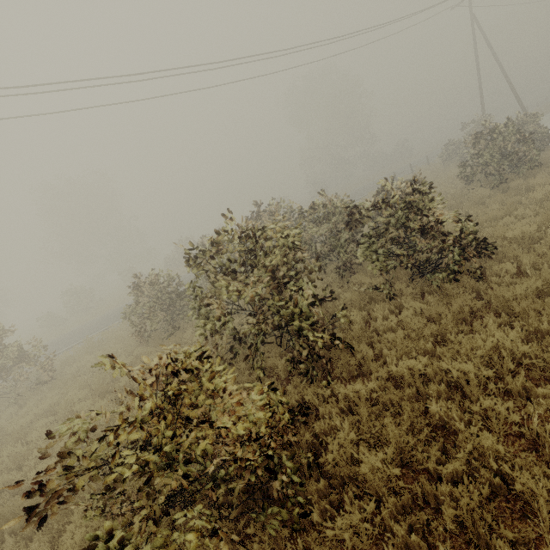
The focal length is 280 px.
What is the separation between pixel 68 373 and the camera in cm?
1278

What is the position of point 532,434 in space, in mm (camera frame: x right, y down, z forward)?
(3183, 1971, 3400)

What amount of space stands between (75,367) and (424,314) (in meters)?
14.3

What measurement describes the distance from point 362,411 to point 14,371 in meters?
15.0

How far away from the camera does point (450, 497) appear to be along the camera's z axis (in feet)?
10.1

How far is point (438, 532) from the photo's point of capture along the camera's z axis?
2.96 m

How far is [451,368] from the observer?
4.14 m

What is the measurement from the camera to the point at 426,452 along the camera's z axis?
364cm

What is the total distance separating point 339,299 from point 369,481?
5487 millimetres

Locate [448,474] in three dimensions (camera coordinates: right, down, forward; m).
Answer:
(2.03, 2.34, 3.22)

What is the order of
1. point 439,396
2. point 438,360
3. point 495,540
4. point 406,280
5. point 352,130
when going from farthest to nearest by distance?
1. point 352,130
2. point 406,280
3. point 438,360
4. point 439,396
5. point 495,540

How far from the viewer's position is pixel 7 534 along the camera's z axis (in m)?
5.23

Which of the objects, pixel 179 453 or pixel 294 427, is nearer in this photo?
pixel 179 453

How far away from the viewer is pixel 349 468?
372 cm

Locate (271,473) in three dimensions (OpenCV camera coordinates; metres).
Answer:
(-0.03, 1.89, 2.62)

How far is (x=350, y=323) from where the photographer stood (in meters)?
7.18

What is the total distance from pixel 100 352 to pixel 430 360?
1388 cm

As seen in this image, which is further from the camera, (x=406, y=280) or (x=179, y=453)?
(x=406, y=280)

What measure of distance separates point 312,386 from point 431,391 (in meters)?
1.95

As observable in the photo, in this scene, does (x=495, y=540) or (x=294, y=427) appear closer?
(x=495, y=540)

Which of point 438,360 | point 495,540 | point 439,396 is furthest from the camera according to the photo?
point 438,360
